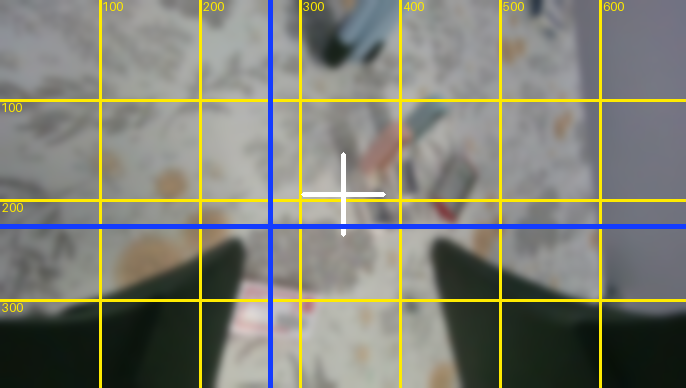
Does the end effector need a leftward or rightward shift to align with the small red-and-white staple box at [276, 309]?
left
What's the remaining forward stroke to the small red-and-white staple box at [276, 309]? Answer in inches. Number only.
0.8
